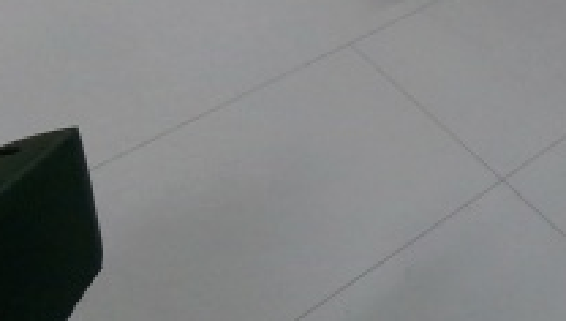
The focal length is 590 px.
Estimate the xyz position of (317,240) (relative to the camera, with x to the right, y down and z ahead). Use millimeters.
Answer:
(12, 27, 197)

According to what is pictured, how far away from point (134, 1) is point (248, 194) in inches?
4.94

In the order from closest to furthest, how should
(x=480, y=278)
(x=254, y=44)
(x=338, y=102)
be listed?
1. (x=480, y=278)
2. (x=338, y=102)
3. (x=254, y=44)

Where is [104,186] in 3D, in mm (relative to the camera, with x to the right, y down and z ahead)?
(-63, 10, 217)

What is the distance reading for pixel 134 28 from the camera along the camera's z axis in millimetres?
271

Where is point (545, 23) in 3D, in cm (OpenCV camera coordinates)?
(12.1, -6.3, 26.3)

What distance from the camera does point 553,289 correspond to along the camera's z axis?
0.591ft

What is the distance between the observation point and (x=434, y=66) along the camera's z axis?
0.816 feet

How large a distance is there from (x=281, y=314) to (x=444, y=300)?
52 mm

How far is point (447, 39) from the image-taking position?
0.259 meters

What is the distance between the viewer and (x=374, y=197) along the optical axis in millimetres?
207

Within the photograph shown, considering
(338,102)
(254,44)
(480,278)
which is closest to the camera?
(480,278)

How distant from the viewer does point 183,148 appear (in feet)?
0.742

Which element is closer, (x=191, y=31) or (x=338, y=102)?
(x=338, y=102)

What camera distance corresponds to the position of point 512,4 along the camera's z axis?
273 millimetres

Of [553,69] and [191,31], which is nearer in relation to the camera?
[553,69]

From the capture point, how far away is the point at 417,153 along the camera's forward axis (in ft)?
0.719

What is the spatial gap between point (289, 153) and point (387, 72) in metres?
0.060

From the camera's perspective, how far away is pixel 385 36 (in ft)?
0.859

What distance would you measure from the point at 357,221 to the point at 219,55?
3.99 inches

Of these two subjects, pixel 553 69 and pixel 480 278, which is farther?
pixel 553 69

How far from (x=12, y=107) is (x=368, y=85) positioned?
0.142 meters

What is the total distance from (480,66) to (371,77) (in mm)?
47
